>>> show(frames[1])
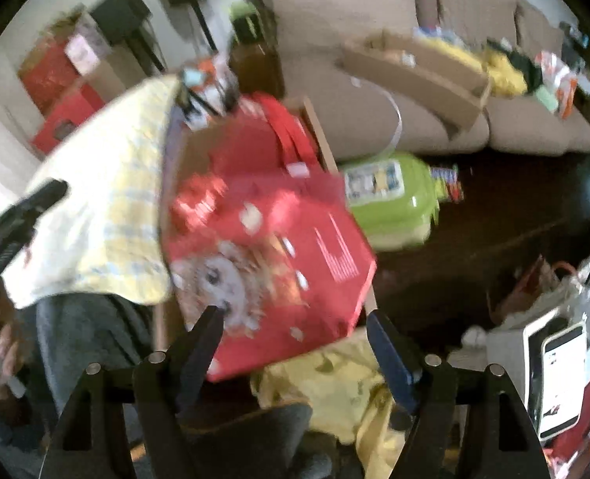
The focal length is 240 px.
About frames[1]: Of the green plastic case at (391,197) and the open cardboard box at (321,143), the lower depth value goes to the open cardboard box.
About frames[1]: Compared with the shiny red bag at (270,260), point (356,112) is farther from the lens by 268 mm.
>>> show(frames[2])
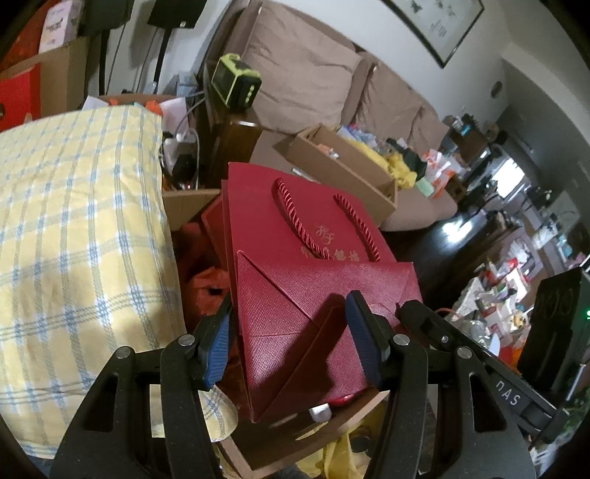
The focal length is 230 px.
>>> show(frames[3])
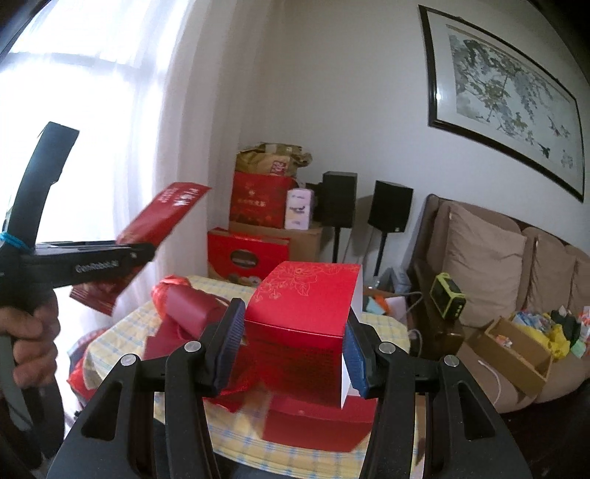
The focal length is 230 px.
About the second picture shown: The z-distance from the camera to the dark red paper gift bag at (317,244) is 148 mm.
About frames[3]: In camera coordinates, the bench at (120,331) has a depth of 360 mm.
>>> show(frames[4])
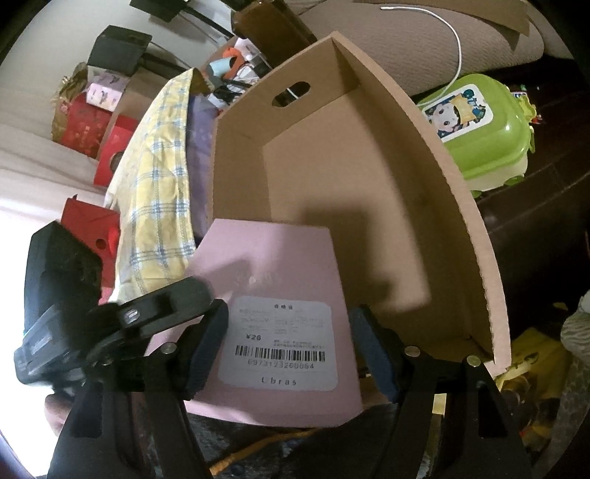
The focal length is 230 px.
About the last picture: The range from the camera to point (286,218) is 338 mm.
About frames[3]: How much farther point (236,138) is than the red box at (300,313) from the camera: 720 mm.
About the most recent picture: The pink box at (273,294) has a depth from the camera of 149 mm.
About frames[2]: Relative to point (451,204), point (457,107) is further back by 329 mm.
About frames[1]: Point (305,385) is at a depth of 499 mm.
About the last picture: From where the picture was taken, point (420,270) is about 209 mm away.
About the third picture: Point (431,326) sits 553 mm from the camera.
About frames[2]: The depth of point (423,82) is 1331 mm.
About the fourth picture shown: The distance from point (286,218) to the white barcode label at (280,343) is 239 mm.
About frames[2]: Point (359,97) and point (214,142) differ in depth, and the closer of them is point (214,142).
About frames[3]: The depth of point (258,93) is 996 mm.
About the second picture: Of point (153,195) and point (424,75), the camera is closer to point (153,195).
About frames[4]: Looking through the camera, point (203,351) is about 85 mm away.
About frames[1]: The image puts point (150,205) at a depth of 267 mm.
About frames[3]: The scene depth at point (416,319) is 735 mm.
